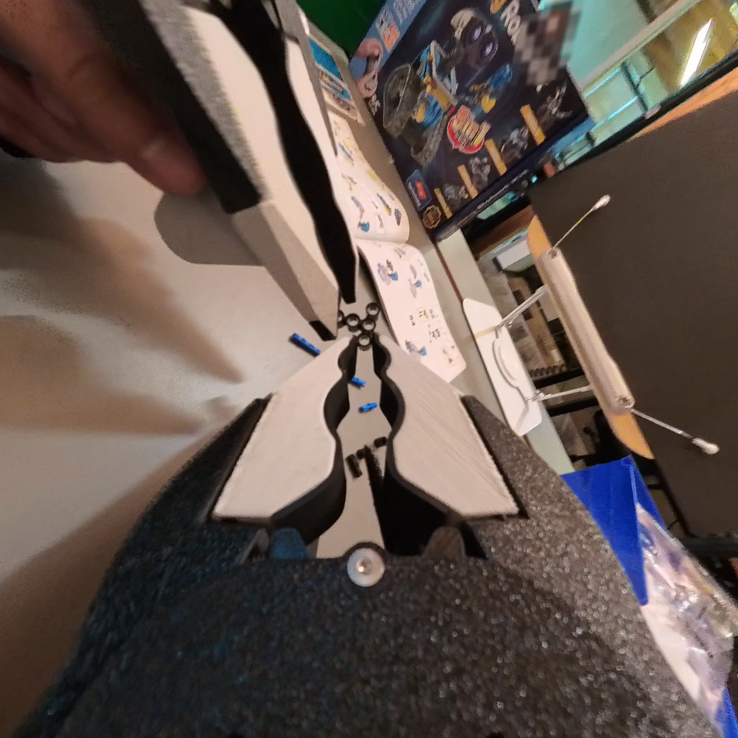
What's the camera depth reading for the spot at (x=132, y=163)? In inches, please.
3.7 inches
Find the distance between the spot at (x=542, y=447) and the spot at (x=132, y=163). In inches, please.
22.8 inches
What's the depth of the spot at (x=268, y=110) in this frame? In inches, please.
3.7 inches
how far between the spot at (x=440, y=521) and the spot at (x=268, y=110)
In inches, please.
4.9 inches
